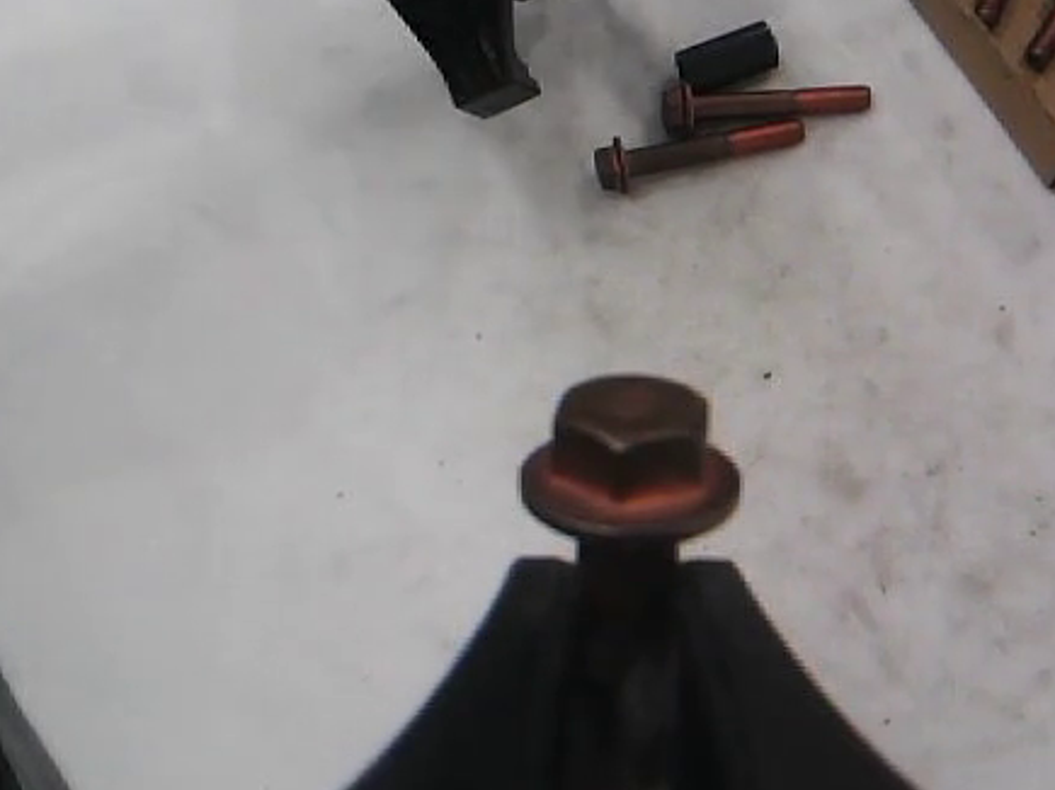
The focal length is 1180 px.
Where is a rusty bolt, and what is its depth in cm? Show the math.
Location: (631, 466)
Endpoints: (532, 458), (723, 458)
Apparent size = 723 − 532 = 191 px
Real size ≈ 1.7 cm
Depth = focal length × real size / apparent size = 1180 × 1.7 / 191 = 10.5 cm
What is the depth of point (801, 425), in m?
0.393
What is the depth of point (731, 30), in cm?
43.3
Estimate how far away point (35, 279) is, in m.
0.417
